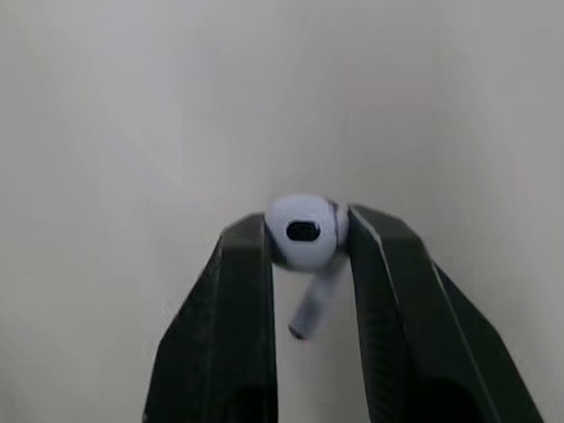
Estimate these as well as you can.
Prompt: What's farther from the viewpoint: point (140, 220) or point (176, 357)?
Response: point (140, 220)

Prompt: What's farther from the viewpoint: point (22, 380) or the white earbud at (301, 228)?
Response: point (22, 380)

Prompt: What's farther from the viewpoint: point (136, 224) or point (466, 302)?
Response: point (136, 224)

